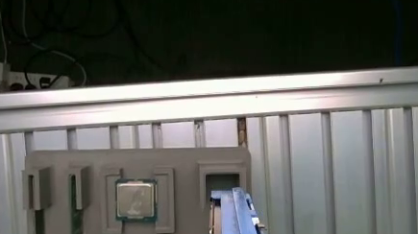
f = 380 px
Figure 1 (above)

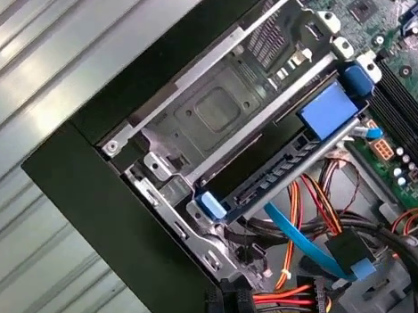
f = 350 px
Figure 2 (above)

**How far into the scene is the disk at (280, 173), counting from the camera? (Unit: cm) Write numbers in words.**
Twenty-one centimetres.

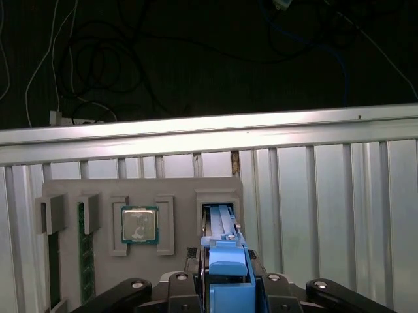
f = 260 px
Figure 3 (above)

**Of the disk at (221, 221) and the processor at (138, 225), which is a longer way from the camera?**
The processor.

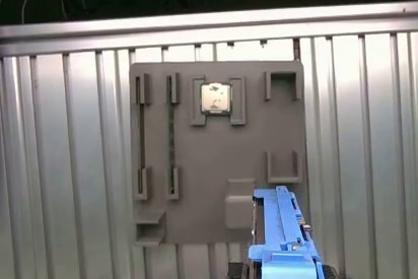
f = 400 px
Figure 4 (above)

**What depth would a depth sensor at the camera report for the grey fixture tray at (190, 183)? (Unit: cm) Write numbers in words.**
Forty-eight centimetres.

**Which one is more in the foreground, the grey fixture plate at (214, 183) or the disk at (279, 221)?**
The disk.

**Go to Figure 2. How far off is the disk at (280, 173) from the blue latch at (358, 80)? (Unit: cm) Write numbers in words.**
Seven centimetres.

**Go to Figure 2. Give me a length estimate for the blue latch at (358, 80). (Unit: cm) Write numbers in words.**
Two centimetres.

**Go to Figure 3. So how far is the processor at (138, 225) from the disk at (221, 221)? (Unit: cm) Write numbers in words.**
Ten centimetres.

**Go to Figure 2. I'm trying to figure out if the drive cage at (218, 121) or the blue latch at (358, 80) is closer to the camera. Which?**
The blue latch.

